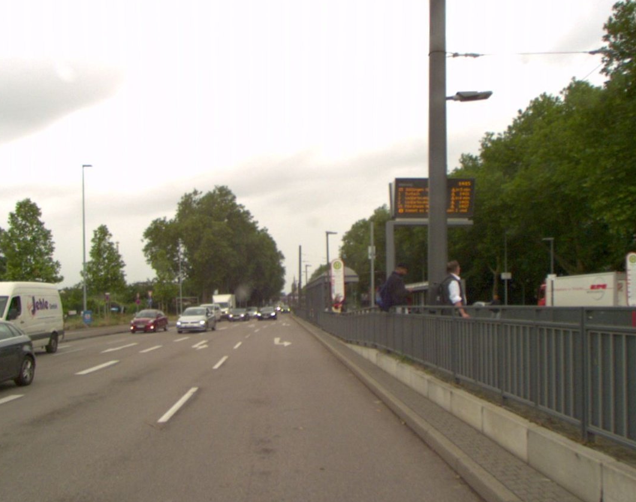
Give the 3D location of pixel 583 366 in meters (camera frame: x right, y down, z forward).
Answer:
(1.77, 0.79, 3.79)

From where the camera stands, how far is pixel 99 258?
44932mm

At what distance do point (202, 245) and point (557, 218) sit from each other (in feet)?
132

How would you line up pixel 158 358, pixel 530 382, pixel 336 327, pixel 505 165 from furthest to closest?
pixel 505 165 > pixel 336 327 > pixel 158 358 > pixel 530 382

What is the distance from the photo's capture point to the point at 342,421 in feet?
23.9

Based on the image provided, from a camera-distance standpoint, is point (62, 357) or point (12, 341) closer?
point (12, 341)

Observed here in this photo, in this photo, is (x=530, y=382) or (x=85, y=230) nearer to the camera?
(x=530, y=382)

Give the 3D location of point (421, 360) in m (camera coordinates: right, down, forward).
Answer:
(1.48, 1.65, 8.12)

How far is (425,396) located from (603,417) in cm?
385

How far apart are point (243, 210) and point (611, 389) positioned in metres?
74.9

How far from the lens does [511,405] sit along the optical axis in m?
4.98

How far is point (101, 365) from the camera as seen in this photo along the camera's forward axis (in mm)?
15186

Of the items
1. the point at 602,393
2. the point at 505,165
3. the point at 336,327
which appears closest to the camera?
the point at 602,393

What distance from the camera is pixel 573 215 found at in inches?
2017

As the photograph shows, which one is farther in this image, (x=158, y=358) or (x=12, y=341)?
(x=158, y=358)

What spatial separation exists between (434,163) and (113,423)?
6383mm

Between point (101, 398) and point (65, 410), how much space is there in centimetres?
113

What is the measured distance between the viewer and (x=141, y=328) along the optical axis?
1326 inches

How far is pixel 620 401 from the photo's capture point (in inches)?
134

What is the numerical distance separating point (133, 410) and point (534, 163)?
45141mm

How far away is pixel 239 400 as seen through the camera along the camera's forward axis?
9.03 metres

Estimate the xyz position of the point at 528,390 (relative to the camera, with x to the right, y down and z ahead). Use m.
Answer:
(1.75, 1.20, 4.68)

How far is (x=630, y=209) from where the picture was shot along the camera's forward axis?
33079 mm
